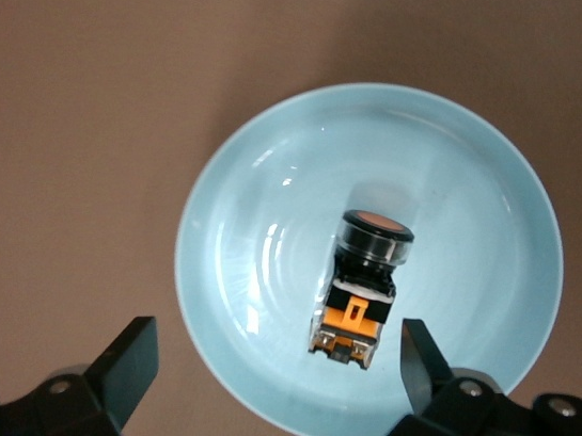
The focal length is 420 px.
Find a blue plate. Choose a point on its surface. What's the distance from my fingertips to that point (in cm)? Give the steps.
Where the fingertips would meet: pixel (279, 340), depth ~ 16.4 cm
Blue plate: pixel (398, 152), depth ~ 19.8 cm
Forward = object depth - fingertip depth = 19.8 - 16.4 = 3.4 cm
Right of the fingertips ~ 5.5 cm
Down from the fingertips ~ -7.7 cm
Distance = sqrt(forward**2 + right**2 + down**2) = sqrt(3.4**2 + 5.5**2 + (-7.7)**2) = 10.1 cm
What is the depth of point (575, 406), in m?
0.094
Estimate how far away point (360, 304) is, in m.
0.180
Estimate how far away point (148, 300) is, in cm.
23.0
